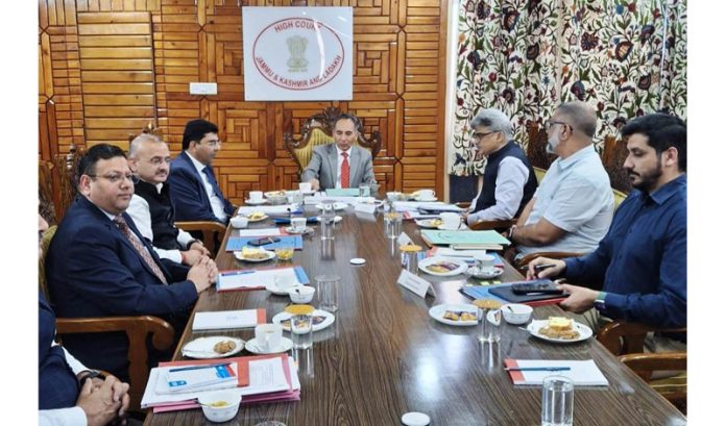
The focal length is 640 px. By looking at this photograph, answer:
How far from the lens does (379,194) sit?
4312 mm

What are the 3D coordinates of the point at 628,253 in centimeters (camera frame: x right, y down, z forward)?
(91, 14, 219)

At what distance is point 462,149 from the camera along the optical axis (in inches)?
217

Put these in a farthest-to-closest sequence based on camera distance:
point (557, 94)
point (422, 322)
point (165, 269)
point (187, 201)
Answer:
1. point (557, 94)
2. point (187, 201)
3. point (165, 269)
4. point (422, 322)

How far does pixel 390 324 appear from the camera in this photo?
5.67ft

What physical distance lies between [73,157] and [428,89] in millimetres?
3026

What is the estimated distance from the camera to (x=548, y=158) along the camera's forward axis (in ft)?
14.8

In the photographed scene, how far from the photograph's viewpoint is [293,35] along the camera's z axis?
5.36 metres

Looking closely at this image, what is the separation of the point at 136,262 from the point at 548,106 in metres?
3.47

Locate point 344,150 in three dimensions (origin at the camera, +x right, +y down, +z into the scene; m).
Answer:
(-0.13, -0.45, 4.59)

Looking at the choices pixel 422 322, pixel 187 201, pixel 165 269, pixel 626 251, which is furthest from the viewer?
pixel 187 201

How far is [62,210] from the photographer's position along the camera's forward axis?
15.4 ft

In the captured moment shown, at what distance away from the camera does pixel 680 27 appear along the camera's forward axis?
10.8ft

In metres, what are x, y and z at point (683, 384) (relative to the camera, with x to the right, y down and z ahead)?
(0.96, 0.52, 1.92)

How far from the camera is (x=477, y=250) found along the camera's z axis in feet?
8.36

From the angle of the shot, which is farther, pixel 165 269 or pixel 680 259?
pixel 165 269

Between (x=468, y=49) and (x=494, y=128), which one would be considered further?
(x=468, y=49)

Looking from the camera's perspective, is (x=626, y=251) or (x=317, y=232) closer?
(x=626, y=251)

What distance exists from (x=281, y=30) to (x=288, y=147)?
44.5 inches

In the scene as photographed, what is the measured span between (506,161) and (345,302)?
2.07 metres

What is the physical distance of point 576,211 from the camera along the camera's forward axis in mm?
2936

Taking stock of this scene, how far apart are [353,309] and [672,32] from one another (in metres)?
2.62

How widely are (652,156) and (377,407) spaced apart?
1406 mm
